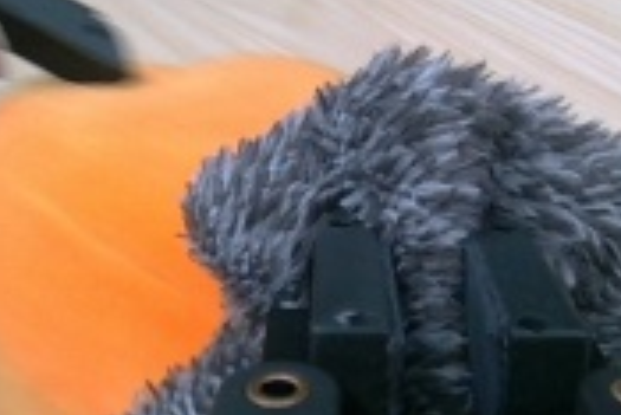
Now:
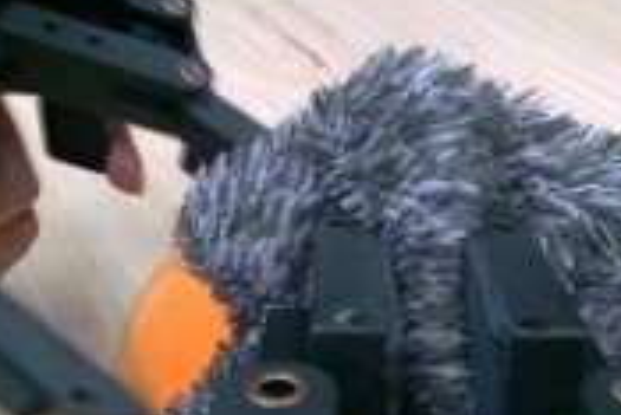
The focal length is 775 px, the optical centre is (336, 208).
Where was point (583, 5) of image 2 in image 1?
out of view
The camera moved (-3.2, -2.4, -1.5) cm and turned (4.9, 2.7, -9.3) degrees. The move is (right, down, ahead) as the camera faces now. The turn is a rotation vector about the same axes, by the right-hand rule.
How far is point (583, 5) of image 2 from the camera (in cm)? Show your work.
Same point in image 1: out of view, so can't triangulate
Depth ~ 47.7 cm
